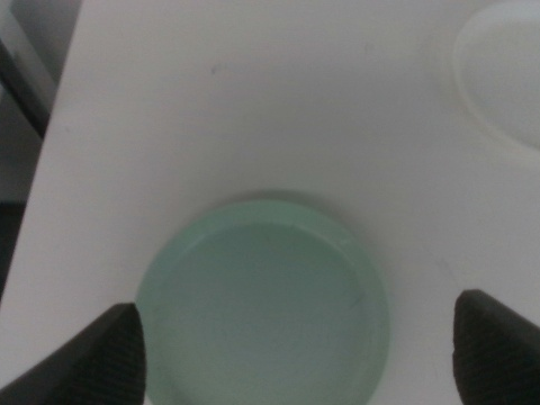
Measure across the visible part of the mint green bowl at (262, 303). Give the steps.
Actual size: about 18.5 cm
Opposite edges: (137, 302), (385, 302)
Size in pixels = 385 - 137 = 248 px
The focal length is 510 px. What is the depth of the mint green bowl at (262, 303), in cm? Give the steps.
Depth = focal length * actual size / size in pixels = 510 * 18.5 / 248 = 38.0 cm
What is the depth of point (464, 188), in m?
0.43
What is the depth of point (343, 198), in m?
0.43
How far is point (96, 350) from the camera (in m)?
0.09
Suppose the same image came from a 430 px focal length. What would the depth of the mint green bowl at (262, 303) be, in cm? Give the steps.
Depth = focal length * actual size / size in pixels = 430 * 18.5 / 248 = 32.1 cm
